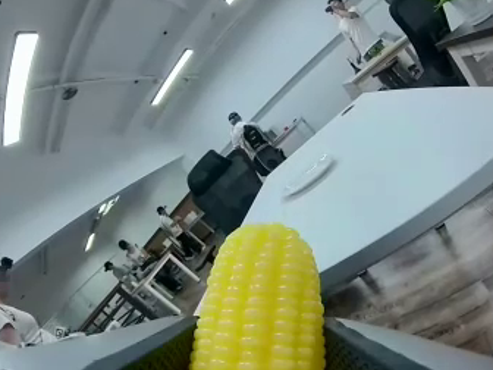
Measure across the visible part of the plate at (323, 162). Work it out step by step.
Real size ≈ 12.6 cm
Edge pixels: (287, 195), (332, 158)
Apparent size = sqrt((332 - 287)^2 + (195 - 158)^2) = 58 px
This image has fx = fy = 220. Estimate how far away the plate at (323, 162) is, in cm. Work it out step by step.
Depth = focal length * real size / apparent size = 220 * 12.6 / 58 = 47.8 cm
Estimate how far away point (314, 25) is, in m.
3.41
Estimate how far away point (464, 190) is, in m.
0.15
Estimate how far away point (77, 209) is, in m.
3.02
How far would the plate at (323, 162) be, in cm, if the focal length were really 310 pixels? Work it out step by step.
Depth = focal length * real size / apparent size = 310 * 12.6 / 58 = 67.3 cm
